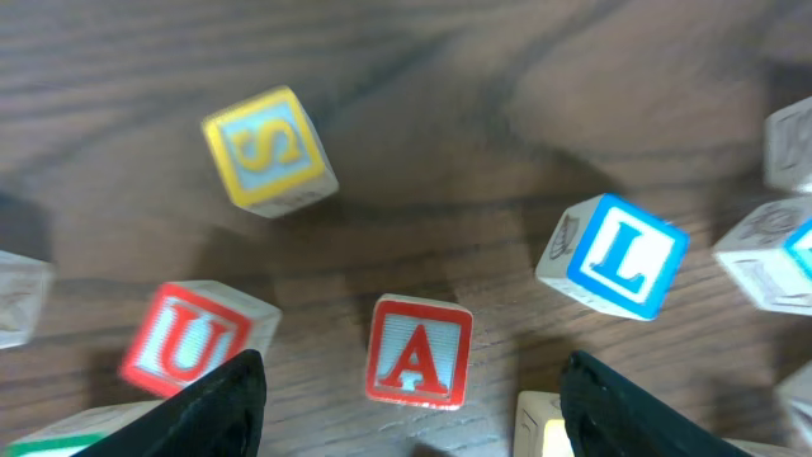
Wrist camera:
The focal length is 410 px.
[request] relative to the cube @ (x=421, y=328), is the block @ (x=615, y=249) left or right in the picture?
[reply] right
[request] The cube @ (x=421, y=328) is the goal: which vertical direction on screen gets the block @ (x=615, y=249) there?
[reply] down
